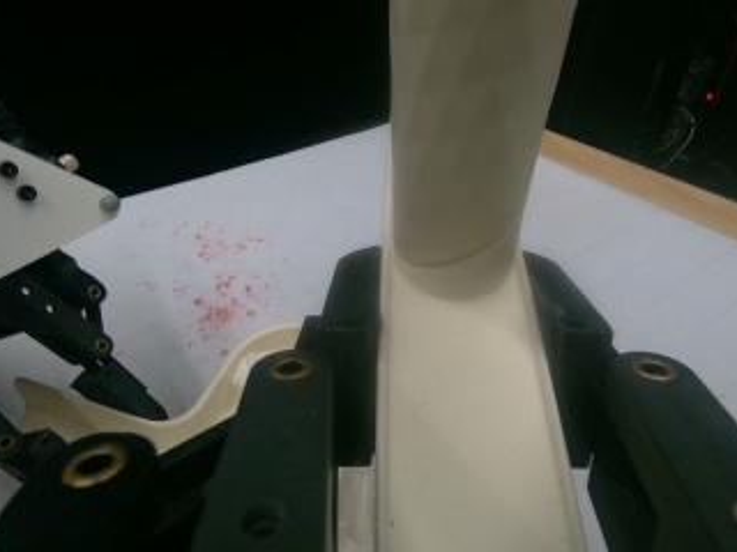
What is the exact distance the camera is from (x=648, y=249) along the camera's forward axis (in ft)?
1.105

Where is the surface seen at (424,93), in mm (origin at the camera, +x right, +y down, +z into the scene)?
(8, -27, 72)

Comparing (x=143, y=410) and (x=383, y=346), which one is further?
(x=143, y=410)

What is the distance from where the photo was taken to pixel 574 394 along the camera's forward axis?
0.078 meters

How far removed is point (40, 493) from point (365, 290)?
53 mm

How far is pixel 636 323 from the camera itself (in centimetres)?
28.0

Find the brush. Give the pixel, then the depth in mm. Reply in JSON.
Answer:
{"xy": [468, 286], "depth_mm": 92}

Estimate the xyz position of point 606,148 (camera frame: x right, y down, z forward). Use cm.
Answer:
(74.3, -39.8, 150.5)

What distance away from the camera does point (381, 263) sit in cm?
10.0

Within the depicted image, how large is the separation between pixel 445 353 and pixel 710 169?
6.573 feet

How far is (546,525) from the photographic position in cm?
6.3

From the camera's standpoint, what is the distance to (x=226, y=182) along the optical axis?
0.436 m

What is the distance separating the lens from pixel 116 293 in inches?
12.65

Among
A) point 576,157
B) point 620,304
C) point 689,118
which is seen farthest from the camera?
point 689,118

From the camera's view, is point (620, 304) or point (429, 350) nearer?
point (429, 350)

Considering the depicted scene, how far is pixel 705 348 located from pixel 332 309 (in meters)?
0.264

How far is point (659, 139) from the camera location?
1.616m

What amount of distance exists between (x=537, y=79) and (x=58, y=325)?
0.649 ft
